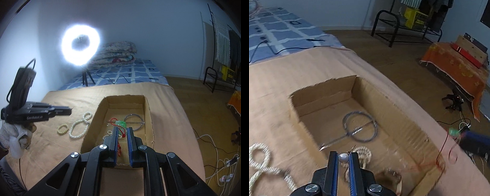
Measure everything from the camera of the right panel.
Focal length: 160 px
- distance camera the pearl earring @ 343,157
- 115 mm
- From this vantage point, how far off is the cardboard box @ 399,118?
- 311 mm
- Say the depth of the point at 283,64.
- 413 mm
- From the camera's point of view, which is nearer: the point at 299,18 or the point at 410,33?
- the point at 299,18
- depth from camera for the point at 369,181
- 85 mm
